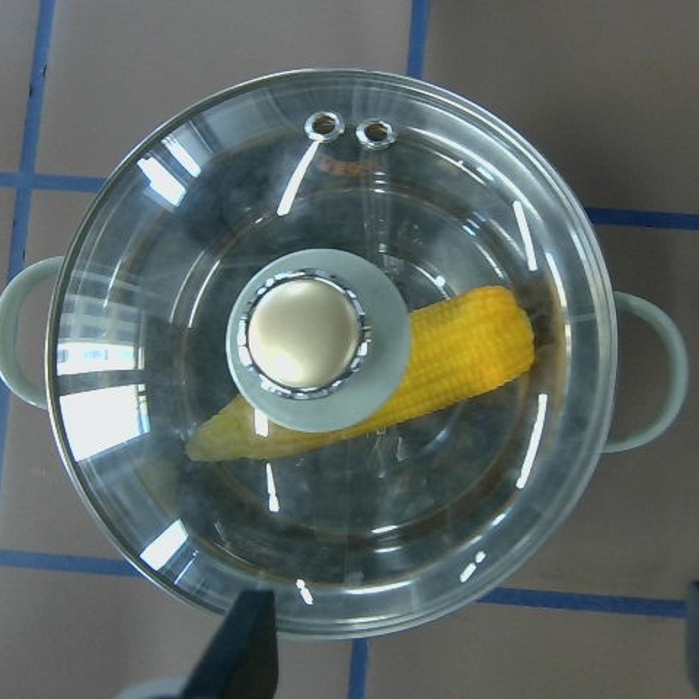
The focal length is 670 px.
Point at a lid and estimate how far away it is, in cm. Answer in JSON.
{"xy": [274, 243], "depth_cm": 35.7}
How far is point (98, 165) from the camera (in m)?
0.426
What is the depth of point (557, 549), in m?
0.408
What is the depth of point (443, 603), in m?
0.276
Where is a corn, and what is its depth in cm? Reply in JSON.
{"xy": [472, 338], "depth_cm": 32.4}
